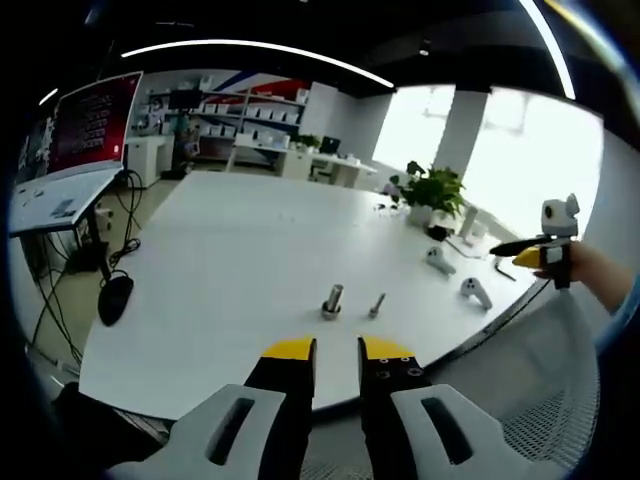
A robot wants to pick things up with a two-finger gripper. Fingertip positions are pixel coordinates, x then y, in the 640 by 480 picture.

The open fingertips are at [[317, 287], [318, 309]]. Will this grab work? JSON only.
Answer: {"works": false, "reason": "misses"}

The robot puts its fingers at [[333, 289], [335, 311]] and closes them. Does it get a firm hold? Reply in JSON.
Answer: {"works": true}

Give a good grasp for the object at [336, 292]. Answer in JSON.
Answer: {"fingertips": [[319, 291], [349, 308]]}

